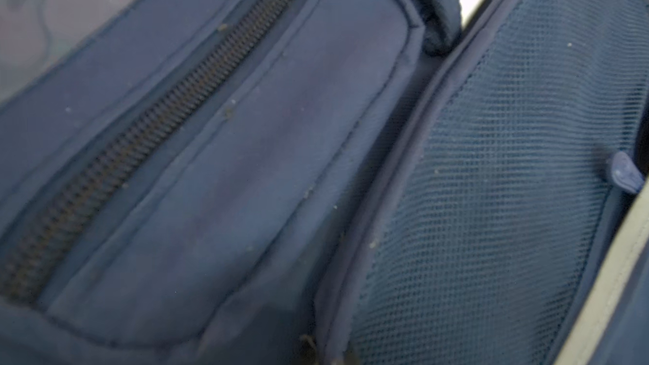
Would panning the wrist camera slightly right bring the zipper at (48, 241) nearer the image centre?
No.
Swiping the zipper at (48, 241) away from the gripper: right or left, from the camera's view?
Left.
